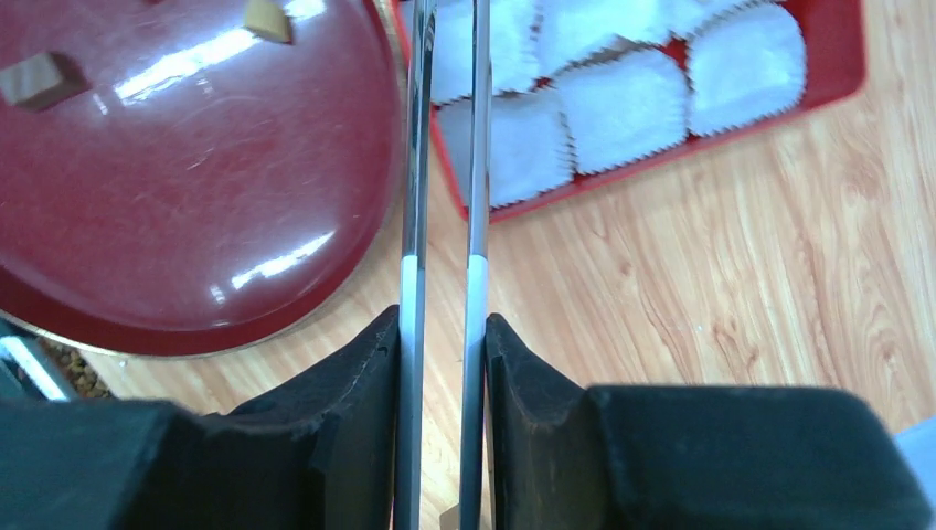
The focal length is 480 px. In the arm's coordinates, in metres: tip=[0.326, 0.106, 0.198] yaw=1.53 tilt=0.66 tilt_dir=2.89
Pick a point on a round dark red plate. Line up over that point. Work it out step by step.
Round dark red plate: pixel (200, 182)
Spot straight below the gripper: (415, 227)
Error right in the picture ≈ -0.135 m
Error up in the picture ≈ 0.034 m
Picture right, in the arm's axes = (cos(yaw), sin(yaw)) = (cos(1.53), sin(1.53)) = (0.041, 0.999)
Picture up, in the arm's axes = (-sin(yaw), cos(yaw)) = (-0.999, 0.041)
Move = error right * picture right + error up * picture up = -0.135 * (0.041, 0.999) + 0.034 * (-0.999, 0.041) = (-0.040, -0.133) m
Target = tip + move = (0.326, 0.106) + (-0.040, -0.133) = (0.286, -0.027) m
Distance to move = sqrt((-0.040)^2 + (-0.133)^2) = 0.139 m
Already lined up (within 0.02 m)? 0.139 >= 0.02, so no
